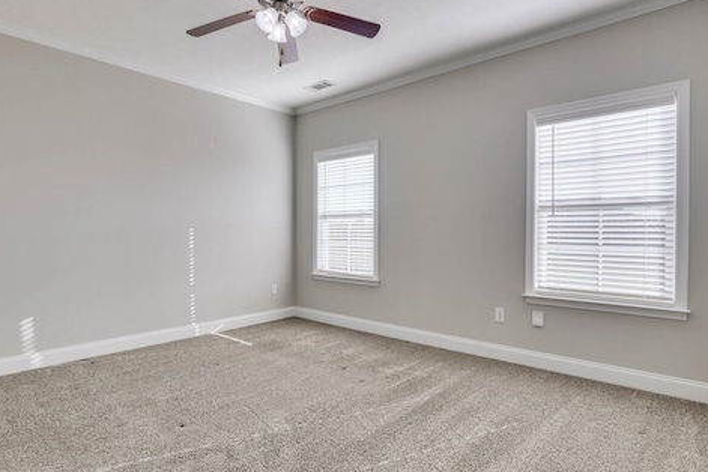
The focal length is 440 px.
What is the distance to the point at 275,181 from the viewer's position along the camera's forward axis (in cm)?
549

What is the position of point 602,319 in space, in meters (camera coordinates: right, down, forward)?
(1.80, 0.61, 3.36)

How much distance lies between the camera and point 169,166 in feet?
14.4

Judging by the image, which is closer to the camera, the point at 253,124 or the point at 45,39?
the point at 45,39

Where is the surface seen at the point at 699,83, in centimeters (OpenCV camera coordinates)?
(219, -97, 297)

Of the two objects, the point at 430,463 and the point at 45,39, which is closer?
the point at 430,463

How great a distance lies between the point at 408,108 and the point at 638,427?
3.25 metres

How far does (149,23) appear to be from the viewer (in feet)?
10.8

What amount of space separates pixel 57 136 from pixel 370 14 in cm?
274

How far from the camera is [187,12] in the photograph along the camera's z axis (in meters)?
3.13

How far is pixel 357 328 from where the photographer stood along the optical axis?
498 centimetres

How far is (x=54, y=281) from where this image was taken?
3579 mm

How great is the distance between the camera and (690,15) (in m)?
3.02

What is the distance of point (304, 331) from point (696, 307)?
3389 millimetres

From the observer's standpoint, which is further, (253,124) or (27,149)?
(253,124)

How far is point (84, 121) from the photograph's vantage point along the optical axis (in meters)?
3.77

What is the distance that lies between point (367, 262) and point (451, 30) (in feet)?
8.05

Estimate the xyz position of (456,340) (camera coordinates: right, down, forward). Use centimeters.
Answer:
(93, 97, 416)

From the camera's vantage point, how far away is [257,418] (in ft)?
8.66

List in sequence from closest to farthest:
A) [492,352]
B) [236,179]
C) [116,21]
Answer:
[116,21] < [492,352] < [236,179]

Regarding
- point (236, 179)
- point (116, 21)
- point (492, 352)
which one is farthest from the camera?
point (236, 179)

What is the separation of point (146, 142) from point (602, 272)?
4082mm

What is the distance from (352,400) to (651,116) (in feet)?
9.17
